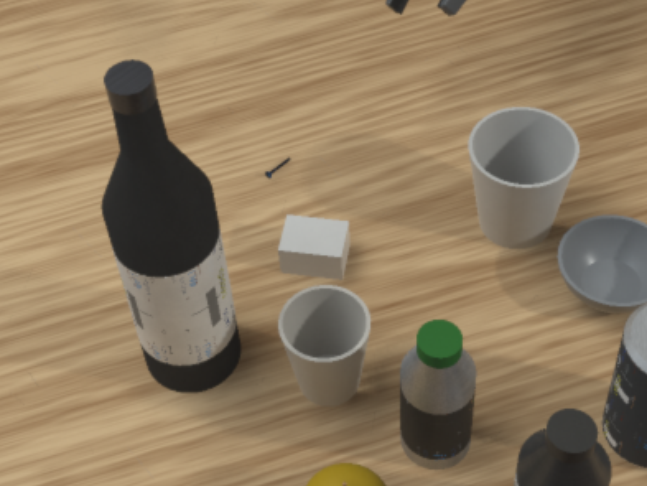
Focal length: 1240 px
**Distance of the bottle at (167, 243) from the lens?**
Somewhere near 80.1 centimetres.

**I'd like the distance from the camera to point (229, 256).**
It's about 102.7 centimetres away.

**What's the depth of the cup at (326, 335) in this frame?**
94.3 centimetres from the camera.

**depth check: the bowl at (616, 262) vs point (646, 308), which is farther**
The bowl at (616, 262) is further.

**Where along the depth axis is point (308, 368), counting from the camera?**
88.2 centimetres, roughly.

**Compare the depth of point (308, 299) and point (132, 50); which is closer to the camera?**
That's point (308, 299).

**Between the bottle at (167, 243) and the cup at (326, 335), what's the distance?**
approx 18.9 centimetres

